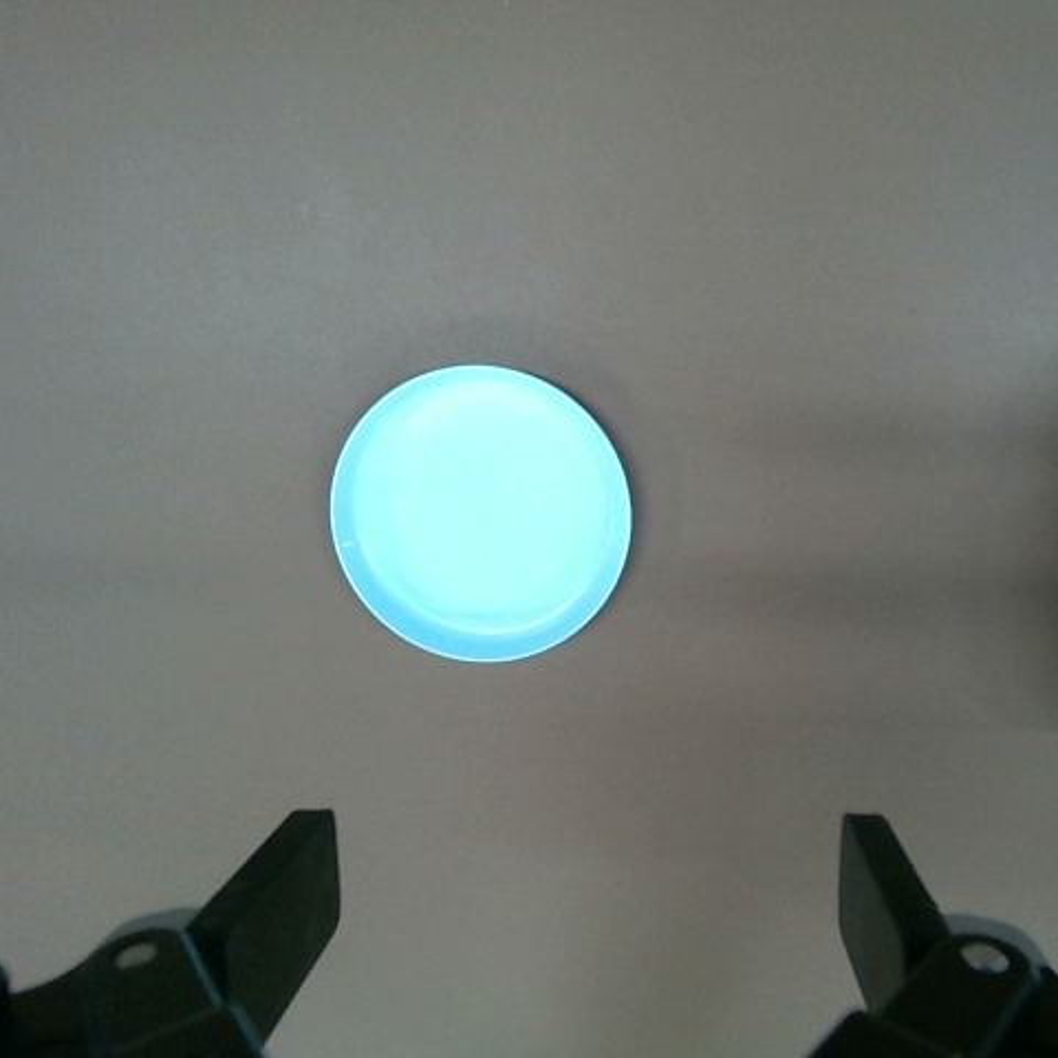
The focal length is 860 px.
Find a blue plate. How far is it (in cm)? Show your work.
Pixel: (481, 514)
Opposite edges: (331, 514), (631, 514)
Size in pixels = 631 - 331 = 300 px
Physical size: about 18.7 cm
Depth = focal length * physical size / size in pixels = 860 * 18.7 / 300 = 53.6 cm
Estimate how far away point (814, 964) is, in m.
0.614
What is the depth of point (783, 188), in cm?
50.3
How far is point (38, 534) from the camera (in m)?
0.550
